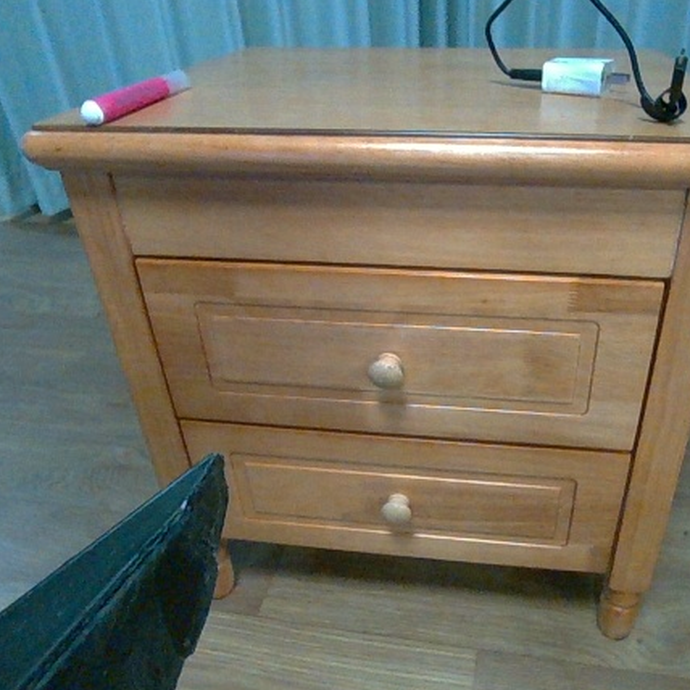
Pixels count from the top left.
Q: How far do the fingertips need to slide left or right to match up with the drawer at (x=282, y=355)? Answer in a sentence.
A: To line the gripper up with the drawer at (x=282, y=355), it needs to move 4.8 inches left.
Q: how far in front of the tool tip is the drawer at (x=282, y=355), along the approach
Answer in a sentence.
A: The approach depth from the fingertips to the drawer at (x=282, y=355) is about 13.6 inches.
